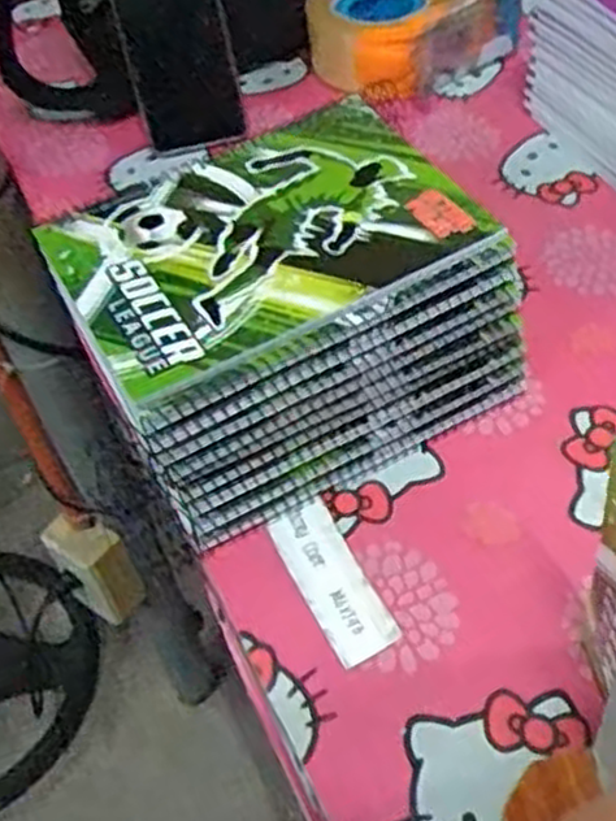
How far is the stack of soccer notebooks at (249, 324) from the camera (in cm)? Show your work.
Opposite edges: (114, 402), (499, 221)
Actual size ≈ 23.0 cm
Size in the image = sqrt((499 - 114)^2 + (402 - 221)^2) = 425 px
Focal length ≈ 930 px
Distance = focal length * actual size / size in the image = 930 * 23.0 / 425 = 50.3 cm
